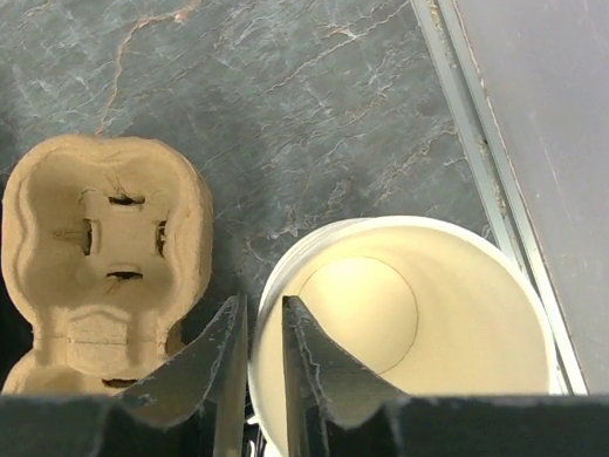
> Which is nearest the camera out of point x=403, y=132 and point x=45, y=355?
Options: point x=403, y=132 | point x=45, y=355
point x=45, y=355
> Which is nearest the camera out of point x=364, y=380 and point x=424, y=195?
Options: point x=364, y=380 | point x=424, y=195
point x=364, y=380
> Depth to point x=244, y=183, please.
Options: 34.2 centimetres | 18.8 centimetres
34.2 centimetres
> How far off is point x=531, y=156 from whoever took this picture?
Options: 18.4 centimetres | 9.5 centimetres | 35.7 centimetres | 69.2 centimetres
35.7 centimetres
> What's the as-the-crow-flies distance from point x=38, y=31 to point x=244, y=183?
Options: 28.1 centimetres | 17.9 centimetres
17.9 centimetres
